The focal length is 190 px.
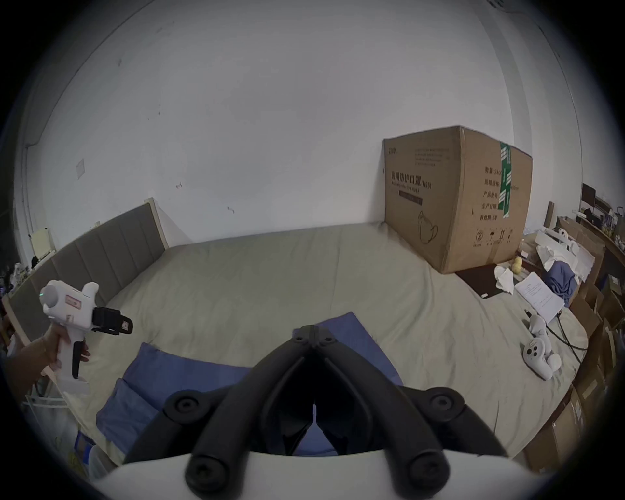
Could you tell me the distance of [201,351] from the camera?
35.5 centimetres

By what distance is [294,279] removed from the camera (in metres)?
0.61

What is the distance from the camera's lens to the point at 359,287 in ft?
1.77

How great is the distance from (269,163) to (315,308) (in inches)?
32.05

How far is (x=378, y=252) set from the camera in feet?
2.40

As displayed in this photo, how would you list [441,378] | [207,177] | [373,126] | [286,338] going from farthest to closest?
[207,177] → [373,126] → [286,338] → [441,378]

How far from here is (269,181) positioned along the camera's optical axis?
3.200 ft

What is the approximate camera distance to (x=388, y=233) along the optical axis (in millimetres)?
909

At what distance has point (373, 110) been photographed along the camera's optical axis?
31.70 inches

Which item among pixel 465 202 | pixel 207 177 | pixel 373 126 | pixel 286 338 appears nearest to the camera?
pixel 286 338

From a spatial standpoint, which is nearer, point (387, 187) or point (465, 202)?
point (465, 202)

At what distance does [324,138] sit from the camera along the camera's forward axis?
885 millimetres

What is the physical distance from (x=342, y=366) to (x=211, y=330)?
1.566ft

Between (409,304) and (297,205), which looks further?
(297,205)

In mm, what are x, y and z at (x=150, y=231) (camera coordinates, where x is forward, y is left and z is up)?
(907, 1059, 121)

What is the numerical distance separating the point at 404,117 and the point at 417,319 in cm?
107.8

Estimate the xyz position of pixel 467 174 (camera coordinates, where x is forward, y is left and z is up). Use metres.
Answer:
(0.392, -0.462, 0.226)

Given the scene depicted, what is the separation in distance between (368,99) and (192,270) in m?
1.27

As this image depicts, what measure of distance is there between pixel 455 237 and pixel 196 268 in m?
1.04

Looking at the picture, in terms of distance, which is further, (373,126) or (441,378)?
(373,126)

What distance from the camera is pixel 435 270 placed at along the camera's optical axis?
1.878 feet

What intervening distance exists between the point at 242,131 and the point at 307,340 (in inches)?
43.12

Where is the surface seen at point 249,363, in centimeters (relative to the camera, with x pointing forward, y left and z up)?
(33.4, 13.5, -24.1)
